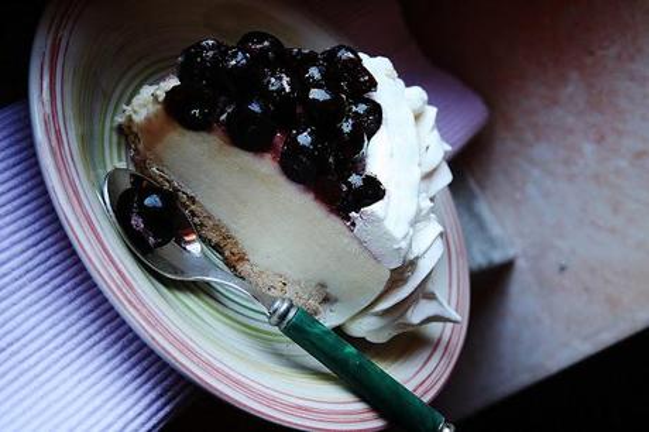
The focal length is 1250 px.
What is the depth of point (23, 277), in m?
0.366
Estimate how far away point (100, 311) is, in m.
0.375
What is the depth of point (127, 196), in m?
0.383
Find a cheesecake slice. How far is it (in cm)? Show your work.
Location: (302, 175)
Endpoints: (178, 71), (457, 316)
Apparent span = √((457 - 178)² + (316 - 71)²) = 371 px
True span ≈ 12.0 cm
Depth = focal length · true span / apparent span = 1250 · 12.0 / 371 = 40.4 cm
